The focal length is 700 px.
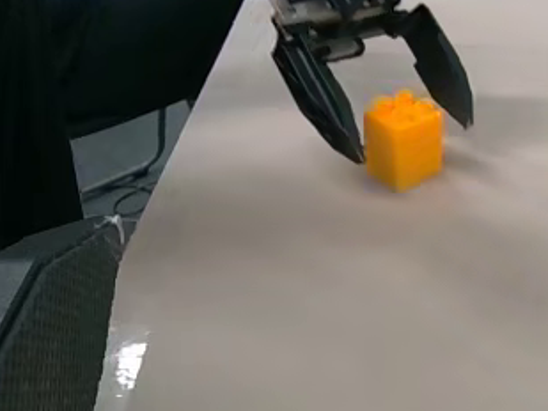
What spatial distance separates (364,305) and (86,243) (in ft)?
0.692

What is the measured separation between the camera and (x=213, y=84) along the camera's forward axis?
49.9 cm

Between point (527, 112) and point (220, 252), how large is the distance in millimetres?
214

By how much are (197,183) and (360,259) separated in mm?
111

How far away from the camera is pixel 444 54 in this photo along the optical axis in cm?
37.5

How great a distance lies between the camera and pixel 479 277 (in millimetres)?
294

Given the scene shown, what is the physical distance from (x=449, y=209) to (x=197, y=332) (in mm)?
137

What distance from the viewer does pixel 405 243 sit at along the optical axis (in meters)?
0.319

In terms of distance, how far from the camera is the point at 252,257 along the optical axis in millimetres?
322

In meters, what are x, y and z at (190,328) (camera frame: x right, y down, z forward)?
(-0.033, 0.049, 0.284)

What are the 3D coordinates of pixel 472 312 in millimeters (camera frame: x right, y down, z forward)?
(78, 42, 276)

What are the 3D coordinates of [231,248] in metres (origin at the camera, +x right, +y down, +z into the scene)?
(-0.019, 0.020, 0.329)

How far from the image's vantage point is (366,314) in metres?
0.281

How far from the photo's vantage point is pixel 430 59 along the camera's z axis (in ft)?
1.267

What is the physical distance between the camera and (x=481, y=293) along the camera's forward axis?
0.938ft

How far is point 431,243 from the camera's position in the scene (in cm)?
31.7

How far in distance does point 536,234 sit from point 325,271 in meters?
0.098

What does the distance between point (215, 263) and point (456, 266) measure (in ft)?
0.348
